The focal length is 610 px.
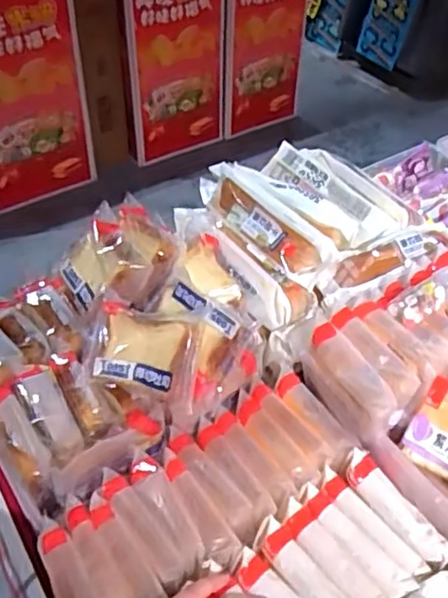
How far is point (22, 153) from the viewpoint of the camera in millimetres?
1899

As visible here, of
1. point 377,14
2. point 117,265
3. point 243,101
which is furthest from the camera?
point 377,14

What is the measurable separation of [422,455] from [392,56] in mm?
2434

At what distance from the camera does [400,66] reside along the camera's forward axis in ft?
8.695

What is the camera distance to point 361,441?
647mm

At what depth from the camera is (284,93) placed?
7.618 feet

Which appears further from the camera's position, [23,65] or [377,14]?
[377,14]

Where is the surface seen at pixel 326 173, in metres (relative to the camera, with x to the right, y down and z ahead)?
(0.152, -0.188, 0.875)

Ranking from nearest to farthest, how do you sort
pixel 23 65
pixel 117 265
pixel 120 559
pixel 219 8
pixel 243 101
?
pixel 120 559, pixel 117 265, pixel 23 65, pixel 219 8, pixel 243 101

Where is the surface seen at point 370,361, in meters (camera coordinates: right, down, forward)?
(0.159, 0.064, 0.655)

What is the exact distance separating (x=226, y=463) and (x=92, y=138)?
1.579 meters

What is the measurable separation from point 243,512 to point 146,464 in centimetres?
11.0

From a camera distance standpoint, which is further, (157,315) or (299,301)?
(299,301)

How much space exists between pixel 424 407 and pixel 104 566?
33.5cm

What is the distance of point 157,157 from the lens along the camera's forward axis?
2.207 meters

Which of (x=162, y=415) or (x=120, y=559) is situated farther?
(x=162, y=415)

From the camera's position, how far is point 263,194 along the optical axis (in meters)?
0.833

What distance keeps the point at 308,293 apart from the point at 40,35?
1265 millimetres

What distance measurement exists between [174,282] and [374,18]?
2362 millimetres

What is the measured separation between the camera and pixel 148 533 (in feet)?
1.966

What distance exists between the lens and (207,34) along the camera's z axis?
6.189 ft

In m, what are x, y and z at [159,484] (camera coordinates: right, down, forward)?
(-0.060, 0.178, 0.637)

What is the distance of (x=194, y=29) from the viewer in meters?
1.865
